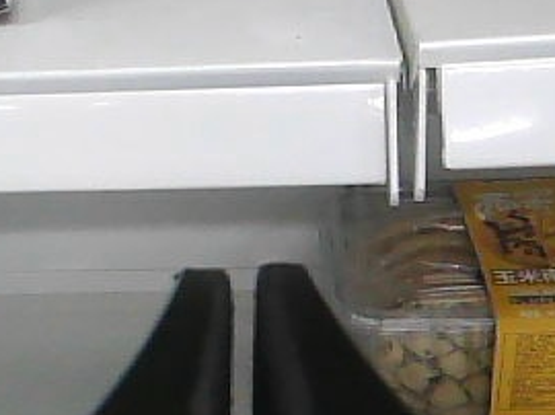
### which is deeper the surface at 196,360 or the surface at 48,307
the surface at 48,307

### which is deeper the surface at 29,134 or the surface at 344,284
the surface at 344,284

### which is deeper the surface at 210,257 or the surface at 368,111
the surface at 210,257

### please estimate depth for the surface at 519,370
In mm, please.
roughly 556 millimeters

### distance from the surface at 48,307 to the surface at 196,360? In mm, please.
roughly 657 millimeters

